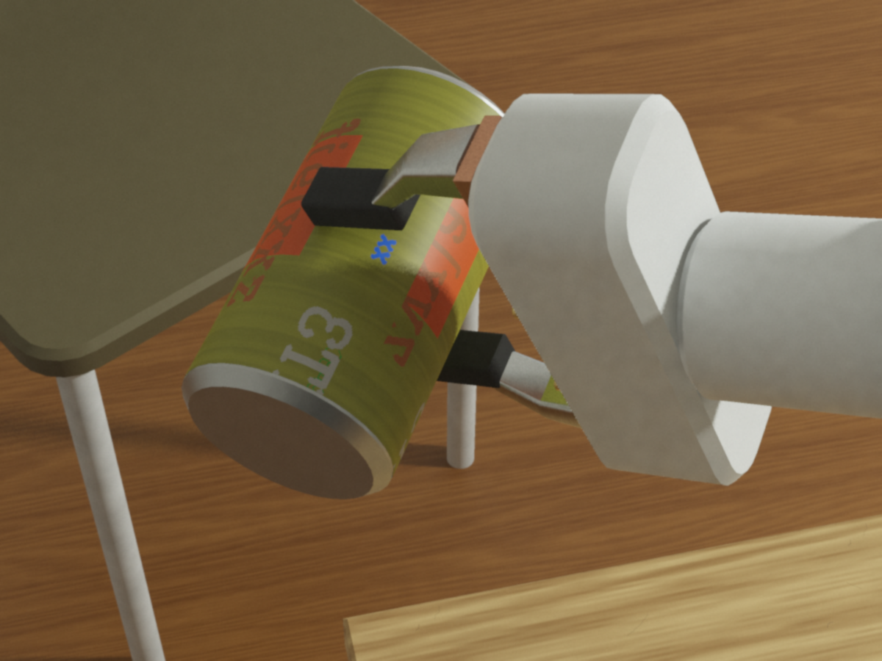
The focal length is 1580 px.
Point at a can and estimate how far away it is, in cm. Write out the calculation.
Position in the image: (344, 307)
Endpoints: (266, 226), (458, 331)
Size in the image = √((458 − 266)² + (331 − 226)²) = 219 px
True size ≈ 6.4 cm
Distance = focal length × true size / size in the image = 1580 × 6.4 / 219 = 46.2 cm
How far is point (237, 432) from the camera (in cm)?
45.8
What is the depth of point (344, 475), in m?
0.454
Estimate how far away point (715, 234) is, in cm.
40.5
